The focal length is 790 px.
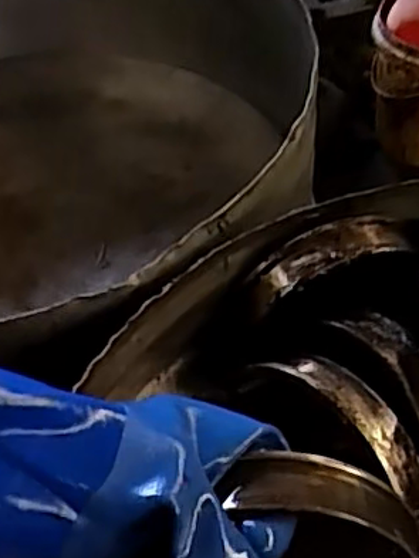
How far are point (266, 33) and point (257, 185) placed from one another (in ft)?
1.203

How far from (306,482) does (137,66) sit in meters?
0.745

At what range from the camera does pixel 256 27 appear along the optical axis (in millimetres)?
903

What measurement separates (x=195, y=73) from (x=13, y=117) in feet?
0.743

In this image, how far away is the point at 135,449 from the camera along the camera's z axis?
33.7 centimetres

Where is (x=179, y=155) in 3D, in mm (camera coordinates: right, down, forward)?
(-34, -139, 928)

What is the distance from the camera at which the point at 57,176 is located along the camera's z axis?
94.4cm

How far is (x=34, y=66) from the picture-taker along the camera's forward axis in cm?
101.8

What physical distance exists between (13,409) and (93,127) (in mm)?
707

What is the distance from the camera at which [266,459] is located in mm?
372

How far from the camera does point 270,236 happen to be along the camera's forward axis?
57.5 centimetres

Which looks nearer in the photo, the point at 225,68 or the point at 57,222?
the point at 57,222

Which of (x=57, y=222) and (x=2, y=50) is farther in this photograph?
(x=2, y=50)

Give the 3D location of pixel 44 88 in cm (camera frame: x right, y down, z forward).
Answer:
(-20.5, -23.3, 101.4)

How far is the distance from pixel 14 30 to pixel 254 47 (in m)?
0.294

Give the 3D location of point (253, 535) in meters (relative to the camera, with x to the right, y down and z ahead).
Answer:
(0.020, 0.115, 0.346)

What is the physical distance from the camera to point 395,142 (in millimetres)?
1081

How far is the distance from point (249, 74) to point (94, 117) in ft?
0.633

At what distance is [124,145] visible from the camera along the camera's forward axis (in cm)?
96.2

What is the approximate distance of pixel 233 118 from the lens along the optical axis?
3.085 feet
